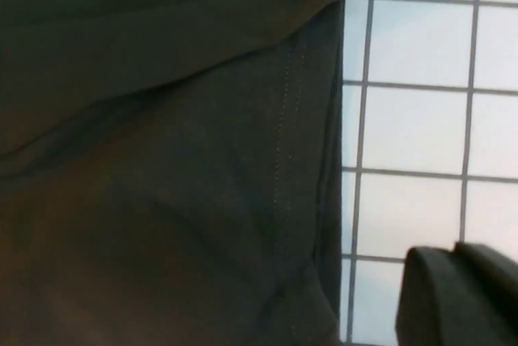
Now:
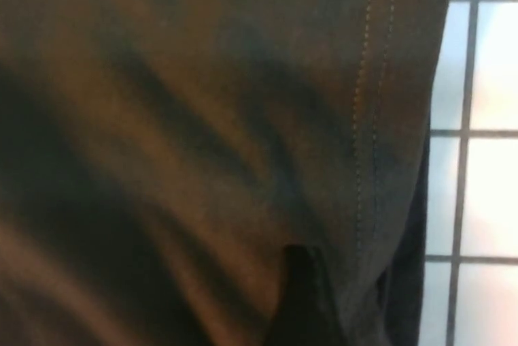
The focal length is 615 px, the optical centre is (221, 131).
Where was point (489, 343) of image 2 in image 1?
[382, 315]
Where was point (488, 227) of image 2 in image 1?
[380, 232]
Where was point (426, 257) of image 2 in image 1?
[341, 252]
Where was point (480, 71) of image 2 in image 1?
[375, 129]
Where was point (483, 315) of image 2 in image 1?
[378, 294]
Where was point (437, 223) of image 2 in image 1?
[348, 228]
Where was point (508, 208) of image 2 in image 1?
[393, 220]
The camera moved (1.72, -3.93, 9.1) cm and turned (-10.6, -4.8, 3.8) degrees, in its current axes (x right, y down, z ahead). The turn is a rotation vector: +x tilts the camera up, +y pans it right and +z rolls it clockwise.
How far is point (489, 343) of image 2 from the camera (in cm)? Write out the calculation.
In image 1: (382, 315)
Lens distortion: small
With the camera's turn undone = (382, 315) rotated by (10.6, 4.8, -3.8) degrees = (440, 187)
Shift in y = 187 - 343 = -156 px
Pixels from centre = 187 - 131 = 56 px
Depth = (focal length · move down - pixels from centre · move ahead) / shift = (615 · (-3.93) - 56 · 9.1) / (-156) = (-2416.95 - 509.6) / (-156) = -2926.55 / (-156) = 18.8 cm
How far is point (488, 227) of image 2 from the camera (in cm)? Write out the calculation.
In image 1: (380, 232)
Lens distortion: small
With the camera's turn undone = (380, 232) rotated by (10.6, 4.8, -3.8) degrees = (437, 106)
Shift in y = 106 - 227 = -121 px
Pixels from centre = 106 - 131 = -25 px
Depth = (focal length · move down - pixels from centre · move ahead) / shift = (615 · (-3.93) - (-25) · 9.1) / (-121) = (-2416.95 - (-227.5)) / (-121) = -2189.45 / (-121) = 18.1 cm
